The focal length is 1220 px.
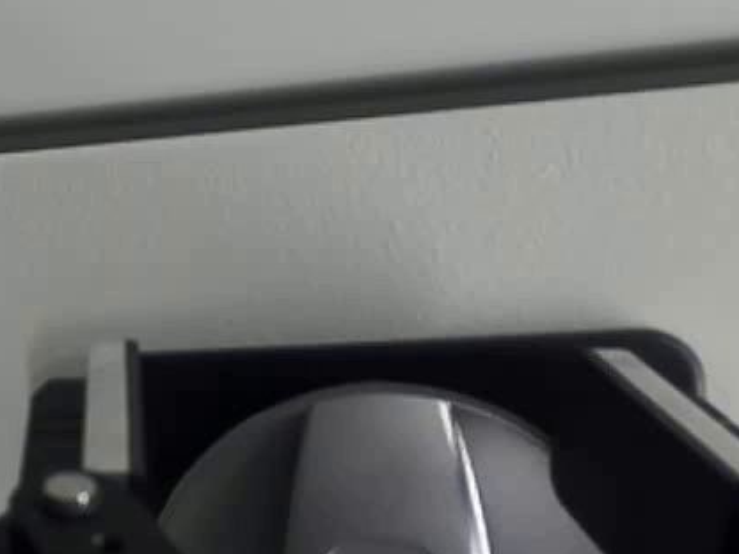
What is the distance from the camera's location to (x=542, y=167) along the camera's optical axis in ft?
0.598

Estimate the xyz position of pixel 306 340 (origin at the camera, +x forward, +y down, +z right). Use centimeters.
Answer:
(18.5, 0.9, -1.0)

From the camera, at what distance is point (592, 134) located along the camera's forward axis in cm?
18.2

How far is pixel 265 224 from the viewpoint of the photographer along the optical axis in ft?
0.608

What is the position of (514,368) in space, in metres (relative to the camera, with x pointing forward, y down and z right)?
(0.177, 0.013, 0.019)

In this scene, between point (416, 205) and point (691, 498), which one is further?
point (416, 205)

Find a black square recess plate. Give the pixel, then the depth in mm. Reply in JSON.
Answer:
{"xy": [347, 361], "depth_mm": 179}

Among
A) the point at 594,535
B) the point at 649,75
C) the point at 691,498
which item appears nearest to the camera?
the point at 691,498

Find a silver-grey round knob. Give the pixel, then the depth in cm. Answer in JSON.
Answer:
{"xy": [391, 494], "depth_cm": 17.2}

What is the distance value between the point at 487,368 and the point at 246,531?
0.135 ft

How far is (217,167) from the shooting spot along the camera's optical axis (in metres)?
0.185

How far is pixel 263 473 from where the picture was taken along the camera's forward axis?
0.577ft

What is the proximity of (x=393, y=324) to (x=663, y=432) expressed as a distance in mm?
46

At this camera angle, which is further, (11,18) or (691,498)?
(11,18)

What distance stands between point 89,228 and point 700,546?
9.7 centimetres

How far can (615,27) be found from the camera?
184 millimetres

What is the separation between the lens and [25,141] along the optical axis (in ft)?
0.630

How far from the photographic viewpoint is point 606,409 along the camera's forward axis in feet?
0.536
